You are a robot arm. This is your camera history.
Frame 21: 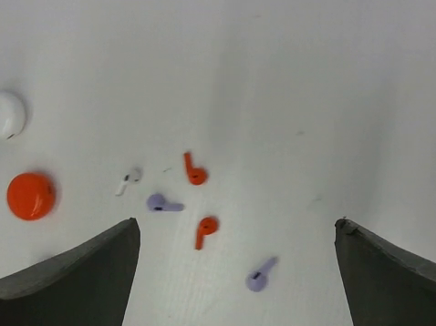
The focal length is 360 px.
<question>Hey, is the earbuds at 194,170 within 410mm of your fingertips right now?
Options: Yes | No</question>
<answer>Yes</answer>
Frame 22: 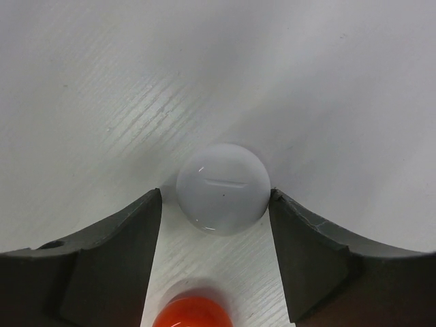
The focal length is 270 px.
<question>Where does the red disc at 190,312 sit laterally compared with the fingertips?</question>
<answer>13mm left.</answer>
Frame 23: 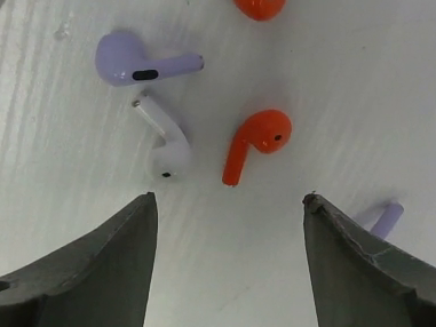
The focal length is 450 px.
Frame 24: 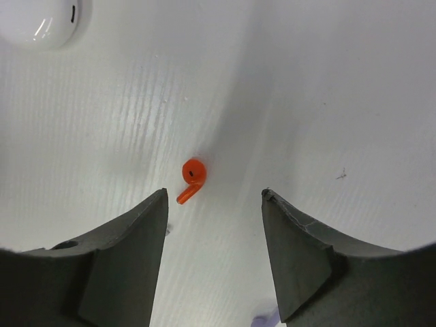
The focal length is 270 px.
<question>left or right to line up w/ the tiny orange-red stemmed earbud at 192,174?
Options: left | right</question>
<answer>left</answer>
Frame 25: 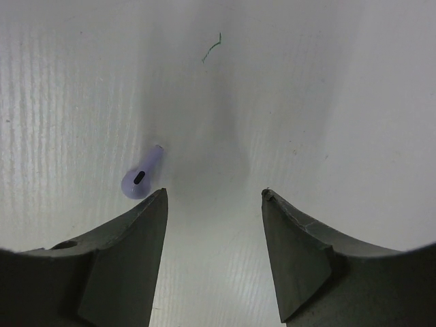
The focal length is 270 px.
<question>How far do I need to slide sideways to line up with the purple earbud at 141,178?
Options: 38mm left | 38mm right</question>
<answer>38mm left</answer>
